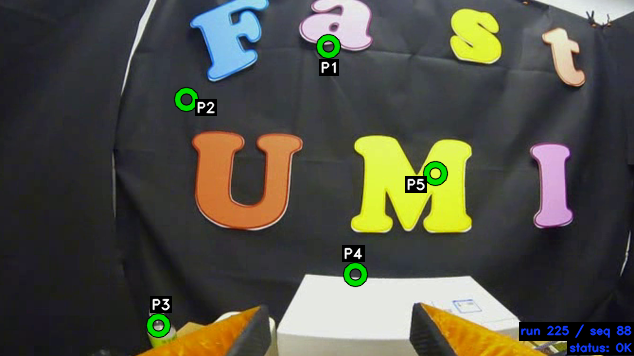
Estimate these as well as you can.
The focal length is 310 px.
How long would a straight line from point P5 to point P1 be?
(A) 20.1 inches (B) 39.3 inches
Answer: A
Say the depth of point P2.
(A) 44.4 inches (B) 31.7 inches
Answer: B
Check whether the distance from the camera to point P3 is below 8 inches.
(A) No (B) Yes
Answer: A
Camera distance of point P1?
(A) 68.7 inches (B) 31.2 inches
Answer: B
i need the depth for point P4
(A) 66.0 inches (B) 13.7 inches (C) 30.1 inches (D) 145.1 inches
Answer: C
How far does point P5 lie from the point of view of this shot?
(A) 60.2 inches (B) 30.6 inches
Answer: B
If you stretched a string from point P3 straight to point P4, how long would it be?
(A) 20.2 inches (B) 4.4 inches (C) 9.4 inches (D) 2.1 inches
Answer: A
